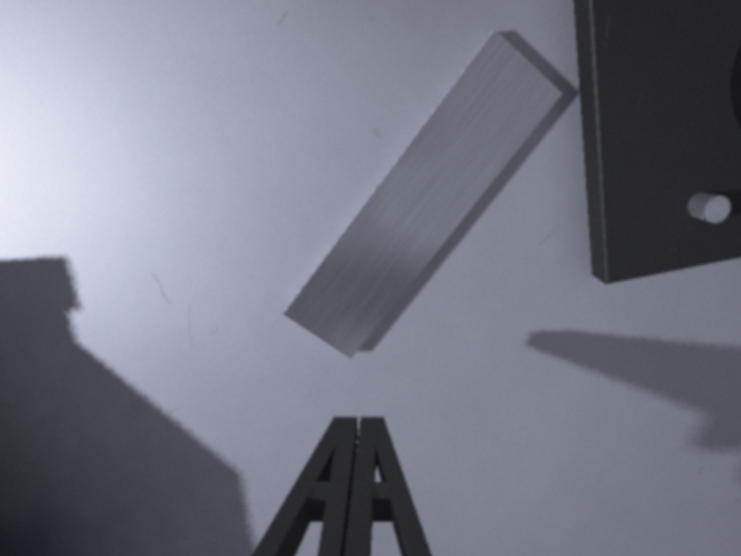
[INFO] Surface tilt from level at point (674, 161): 0 degrees
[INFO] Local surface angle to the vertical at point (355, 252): 90 degrees
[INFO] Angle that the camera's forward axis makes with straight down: 16 degrees
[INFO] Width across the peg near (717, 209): 0.6 cm
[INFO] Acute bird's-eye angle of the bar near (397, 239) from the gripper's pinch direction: 52 degrees
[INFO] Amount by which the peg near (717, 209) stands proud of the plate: 0.7 cm
